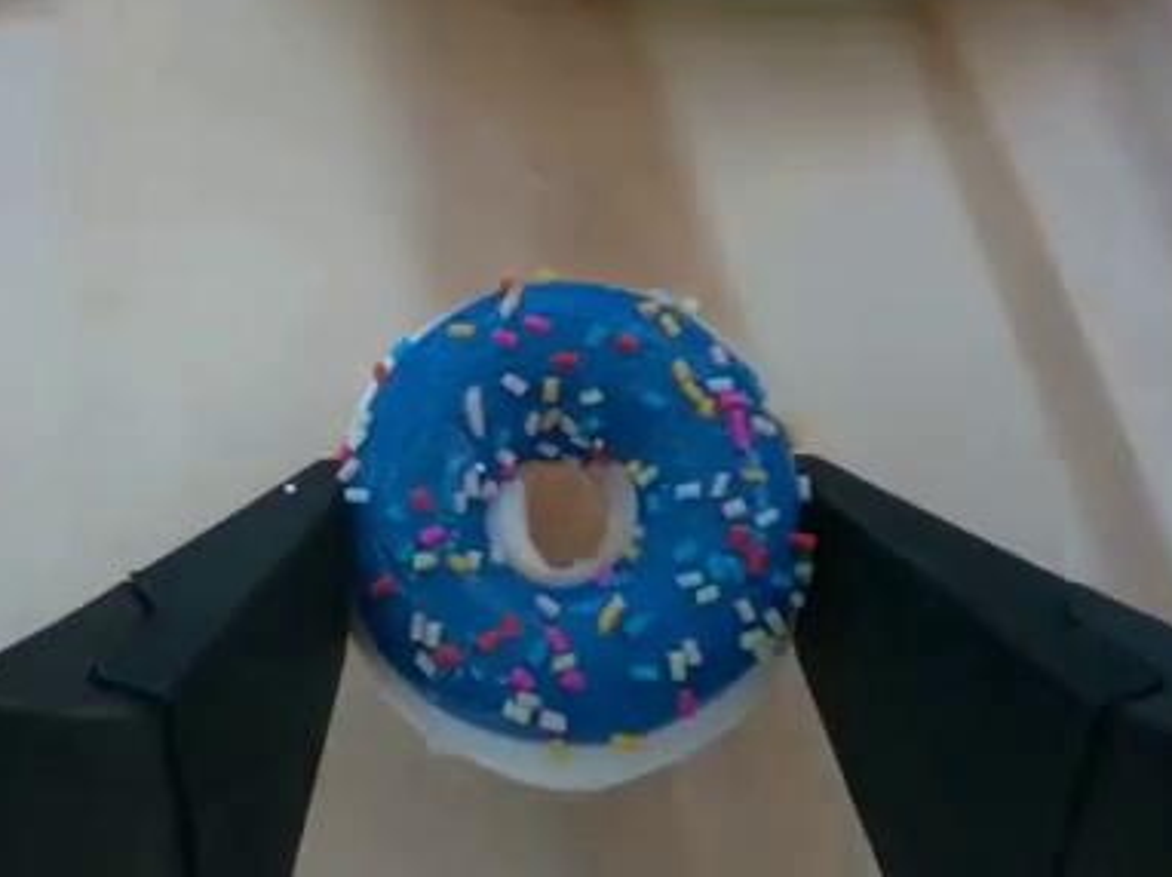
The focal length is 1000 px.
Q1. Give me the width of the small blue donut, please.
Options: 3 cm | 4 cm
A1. 4 cm

